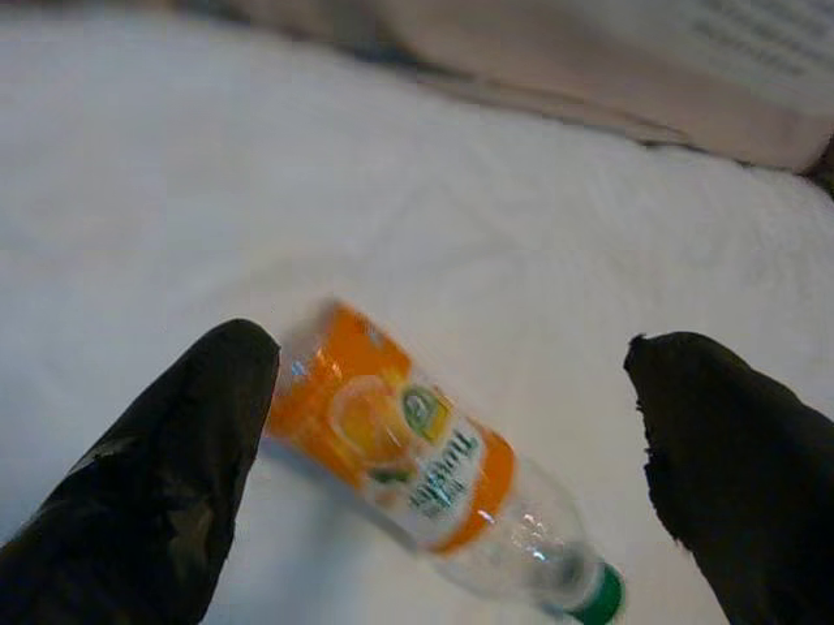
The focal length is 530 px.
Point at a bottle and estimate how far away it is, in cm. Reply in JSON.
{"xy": [417, 461], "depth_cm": 19.1}
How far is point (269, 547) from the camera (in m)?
0.202
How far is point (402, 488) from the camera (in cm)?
19.0
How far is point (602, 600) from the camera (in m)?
0.222
